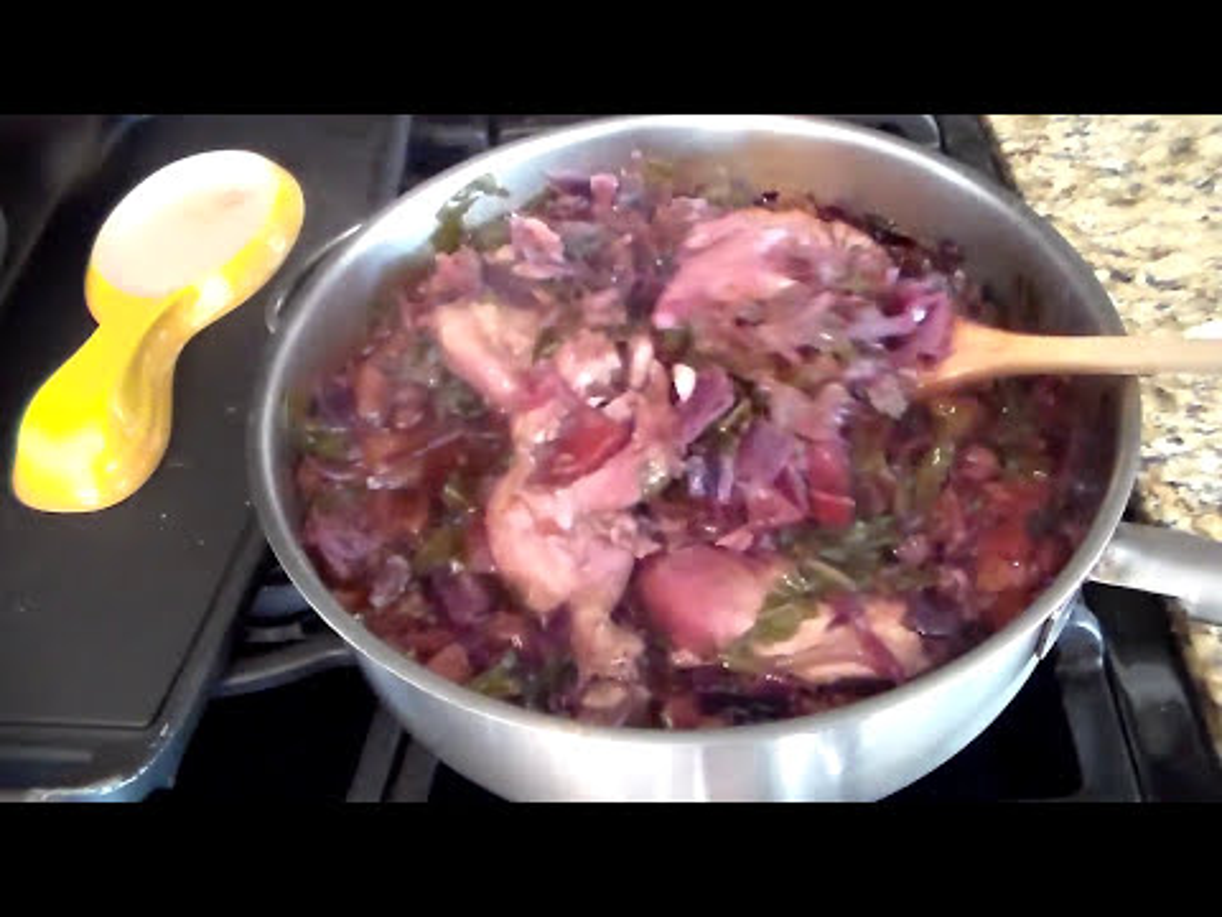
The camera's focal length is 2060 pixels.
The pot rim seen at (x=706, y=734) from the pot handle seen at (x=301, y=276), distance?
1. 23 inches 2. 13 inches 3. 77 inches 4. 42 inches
2. 13 inches

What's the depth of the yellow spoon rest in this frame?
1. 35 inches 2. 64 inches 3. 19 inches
1. 35 inches

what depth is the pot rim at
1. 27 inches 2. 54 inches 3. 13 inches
1. 27 inches

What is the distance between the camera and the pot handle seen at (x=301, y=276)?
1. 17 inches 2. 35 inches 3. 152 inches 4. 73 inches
2. 35 inches

